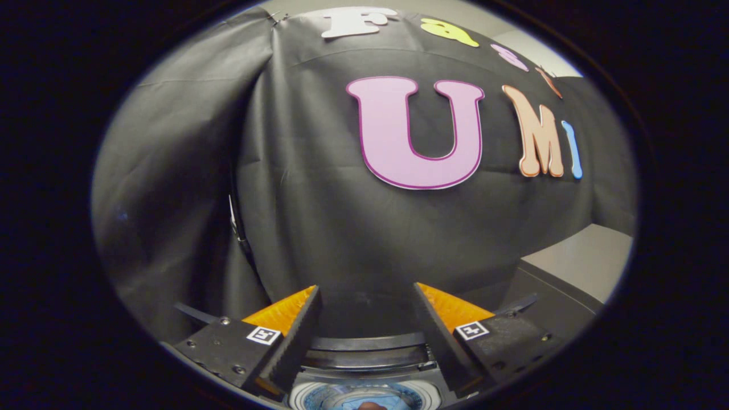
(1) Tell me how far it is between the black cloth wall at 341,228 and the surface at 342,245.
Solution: 4.4 centimetres
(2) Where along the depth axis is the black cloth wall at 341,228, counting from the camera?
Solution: 38.4 centimetres
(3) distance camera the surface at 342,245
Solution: 39.1 centimetres
